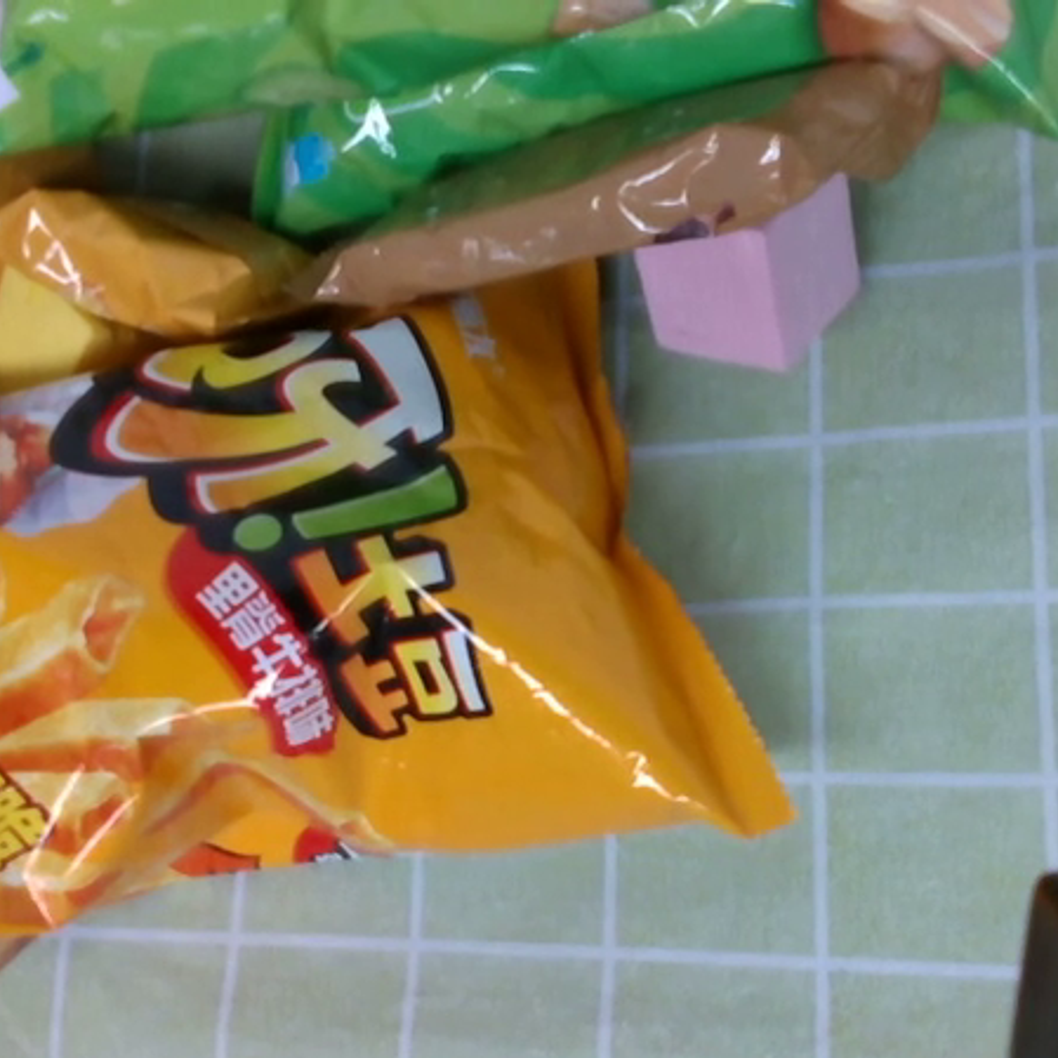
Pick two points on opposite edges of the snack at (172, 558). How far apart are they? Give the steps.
Real span ≈ 12.0 cm
Edge pixels: (115, 372), (268, 865)
Span in the image = √((268 − 115)² + (865 − 372)²) = 516 px
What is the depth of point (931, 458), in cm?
33.0
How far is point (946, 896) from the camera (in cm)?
30.9
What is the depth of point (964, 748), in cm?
31.5
